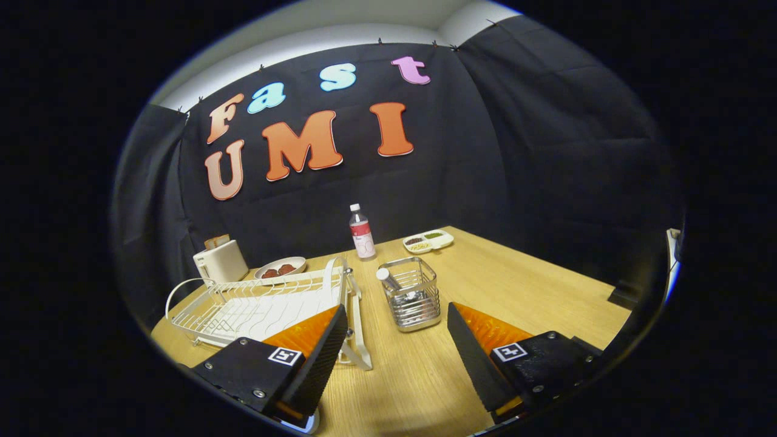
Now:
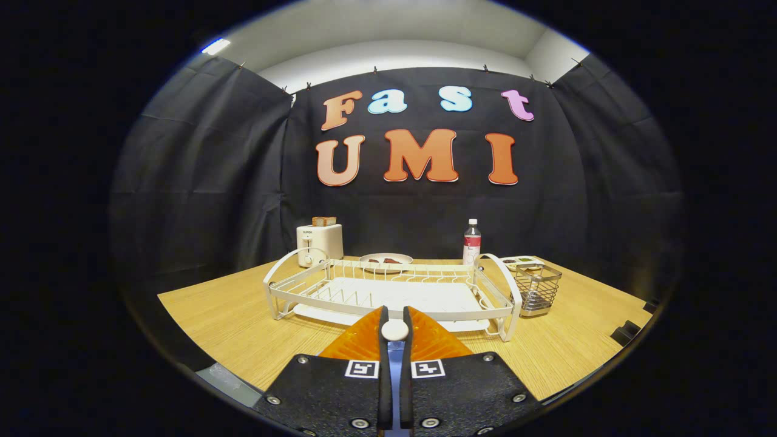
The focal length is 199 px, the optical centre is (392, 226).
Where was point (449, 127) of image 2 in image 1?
[328, 108]
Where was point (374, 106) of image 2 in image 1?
[253, 105]
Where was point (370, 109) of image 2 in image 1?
[249, 109]
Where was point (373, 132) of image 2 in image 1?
[252, 133]
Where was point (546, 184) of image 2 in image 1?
[450, 146]
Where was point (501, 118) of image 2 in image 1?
[389, 87]
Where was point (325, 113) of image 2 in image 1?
[210, 124]
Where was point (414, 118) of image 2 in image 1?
[292, 107]
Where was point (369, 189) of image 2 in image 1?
[259, 194]
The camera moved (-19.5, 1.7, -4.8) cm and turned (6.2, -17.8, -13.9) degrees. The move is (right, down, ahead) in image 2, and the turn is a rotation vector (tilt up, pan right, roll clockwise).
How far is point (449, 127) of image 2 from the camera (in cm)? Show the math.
Match in image 1: (328, 108)
Lens distortion: too large to triangulate
Estimated depth ≈ 84.9 cm
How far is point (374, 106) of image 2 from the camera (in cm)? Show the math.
Match in image 1: (253, 105)
Lens distortion: too large to triangulate
Estimated depth ≈ 91.9 cm
